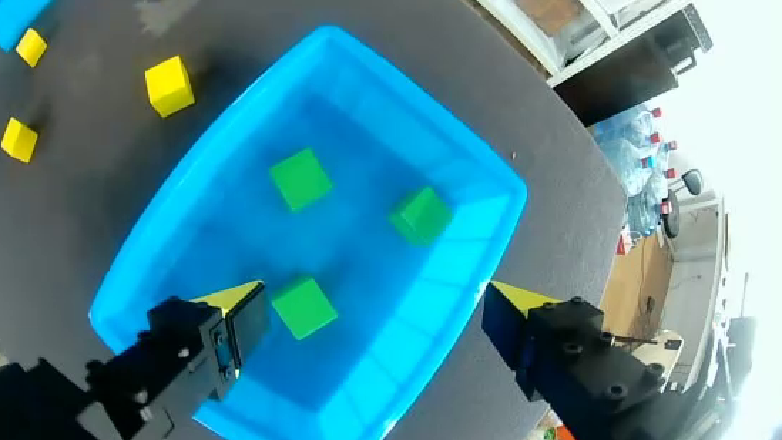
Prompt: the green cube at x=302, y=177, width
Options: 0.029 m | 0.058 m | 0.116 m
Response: 0.029 m

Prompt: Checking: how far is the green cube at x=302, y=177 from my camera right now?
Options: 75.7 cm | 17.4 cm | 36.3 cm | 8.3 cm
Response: 17.4 cm

